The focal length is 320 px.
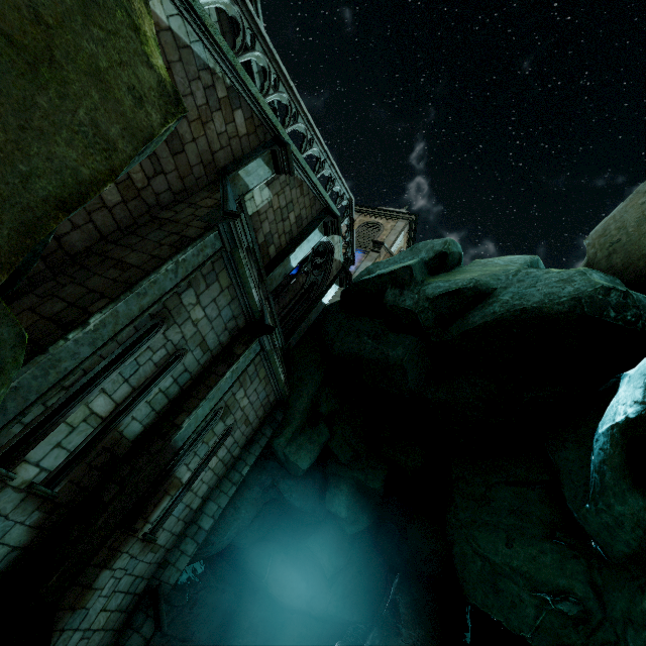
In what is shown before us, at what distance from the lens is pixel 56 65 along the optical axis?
4.30ft

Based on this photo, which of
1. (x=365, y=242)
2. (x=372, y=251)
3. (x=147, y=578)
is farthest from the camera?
(x=365, y=242)

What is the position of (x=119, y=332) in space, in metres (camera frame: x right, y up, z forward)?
(-3.03, -0.14, 4.80)

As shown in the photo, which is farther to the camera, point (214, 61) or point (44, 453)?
point (214, 61)

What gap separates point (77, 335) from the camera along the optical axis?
432cm

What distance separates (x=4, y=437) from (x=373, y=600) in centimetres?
1601

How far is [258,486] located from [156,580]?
12.1 feet

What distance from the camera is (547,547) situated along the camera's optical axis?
757 centimetres

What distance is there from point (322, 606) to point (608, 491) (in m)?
12.5

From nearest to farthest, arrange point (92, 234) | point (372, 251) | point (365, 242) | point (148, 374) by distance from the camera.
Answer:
point (92, 234) → point (148, 374) → point (372, 251) → point (365, 242)

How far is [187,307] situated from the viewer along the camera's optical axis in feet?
21.5

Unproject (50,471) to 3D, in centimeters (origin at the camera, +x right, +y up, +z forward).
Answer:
(-429, -235, 509)

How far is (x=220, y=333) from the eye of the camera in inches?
302

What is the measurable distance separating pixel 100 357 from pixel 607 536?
9.75 m

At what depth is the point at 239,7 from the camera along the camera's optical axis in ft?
21.7

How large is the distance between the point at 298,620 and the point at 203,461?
413 inches

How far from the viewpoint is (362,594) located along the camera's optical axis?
14.0 meters

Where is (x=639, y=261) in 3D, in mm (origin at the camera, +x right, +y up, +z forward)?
(7118, 1374, 7266)

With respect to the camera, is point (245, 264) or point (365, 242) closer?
point (245, 264)

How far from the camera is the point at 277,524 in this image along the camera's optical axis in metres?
14.0

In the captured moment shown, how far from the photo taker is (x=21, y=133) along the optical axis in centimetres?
117

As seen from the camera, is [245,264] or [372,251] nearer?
[245,264]

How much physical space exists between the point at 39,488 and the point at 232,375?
3713 mm
